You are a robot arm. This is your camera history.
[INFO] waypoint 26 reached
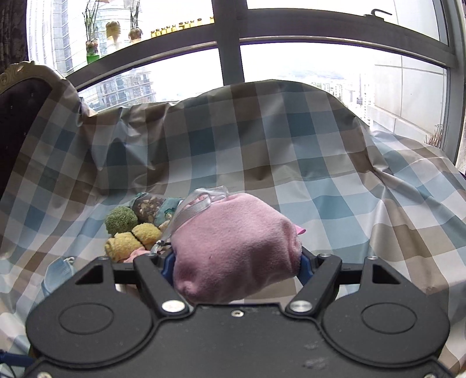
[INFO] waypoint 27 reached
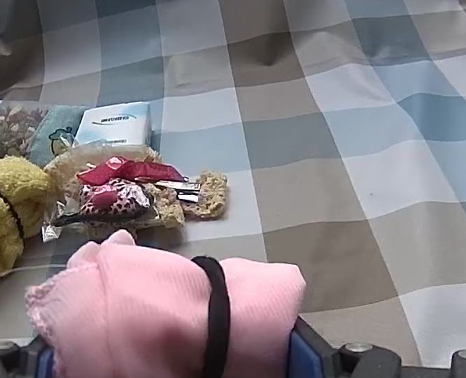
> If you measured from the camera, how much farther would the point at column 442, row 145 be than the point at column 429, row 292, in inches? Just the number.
3.9
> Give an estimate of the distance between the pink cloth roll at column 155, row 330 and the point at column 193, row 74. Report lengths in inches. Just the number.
15.6
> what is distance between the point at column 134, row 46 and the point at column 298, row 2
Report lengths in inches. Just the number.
6.7
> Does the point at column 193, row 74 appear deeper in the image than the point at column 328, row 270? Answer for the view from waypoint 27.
Yes
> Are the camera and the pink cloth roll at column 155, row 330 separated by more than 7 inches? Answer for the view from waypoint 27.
No
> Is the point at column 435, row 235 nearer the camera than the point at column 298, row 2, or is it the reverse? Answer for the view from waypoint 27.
point at column 435, row 235
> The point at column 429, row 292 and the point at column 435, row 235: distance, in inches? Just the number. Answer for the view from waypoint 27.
1.7
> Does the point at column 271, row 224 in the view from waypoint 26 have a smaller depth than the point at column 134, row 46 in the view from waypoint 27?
Yes
